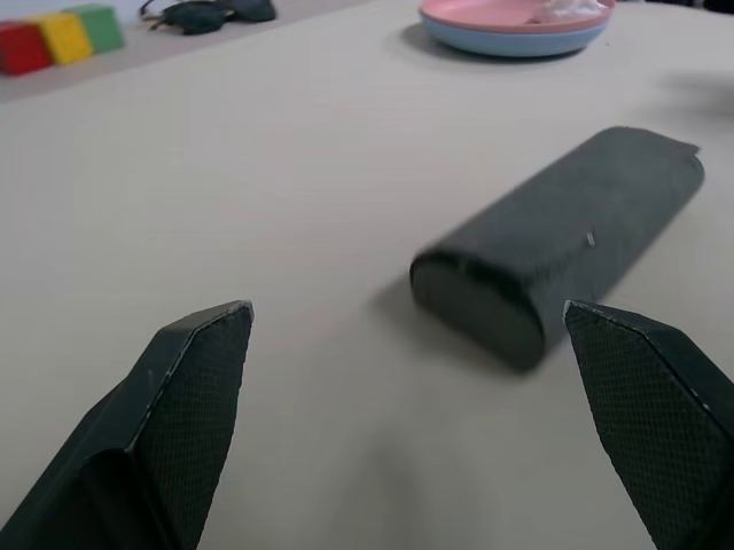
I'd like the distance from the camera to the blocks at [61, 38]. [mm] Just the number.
462
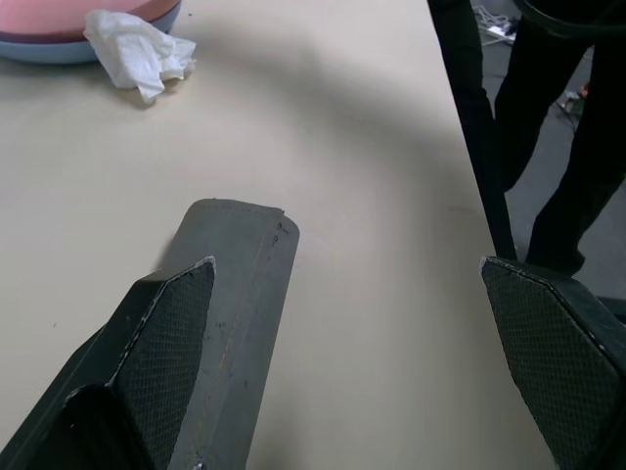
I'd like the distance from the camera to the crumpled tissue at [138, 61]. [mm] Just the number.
281
